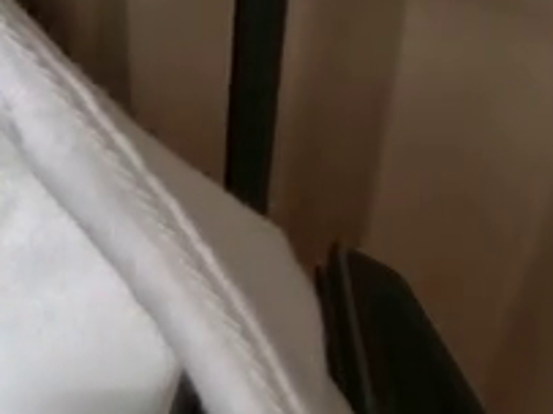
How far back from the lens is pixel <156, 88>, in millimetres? ~670 mm
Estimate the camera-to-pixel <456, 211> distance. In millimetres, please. ~669 mm
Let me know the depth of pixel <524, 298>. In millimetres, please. ~695 mm
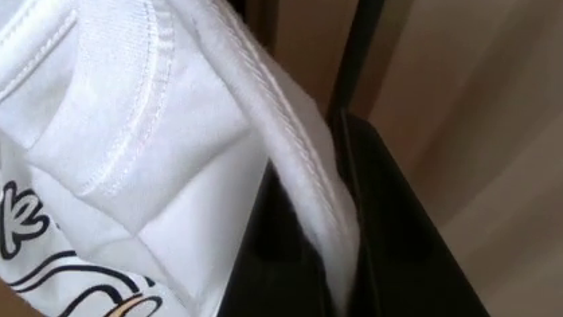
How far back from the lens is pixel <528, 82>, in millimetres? ~598 mm
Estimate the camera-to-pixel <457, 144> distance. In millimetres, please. ~738 mm
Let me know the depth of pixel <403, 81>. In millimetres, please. ~709 mm
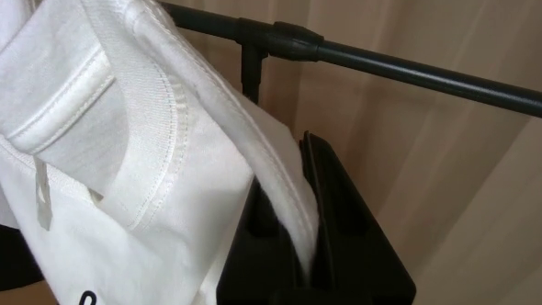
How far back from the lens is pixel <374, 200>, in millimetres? ~725 mm
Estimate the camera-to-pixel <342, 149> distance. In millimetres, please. ~684 mm
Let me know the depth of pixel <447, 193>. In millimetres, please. ~632 mm
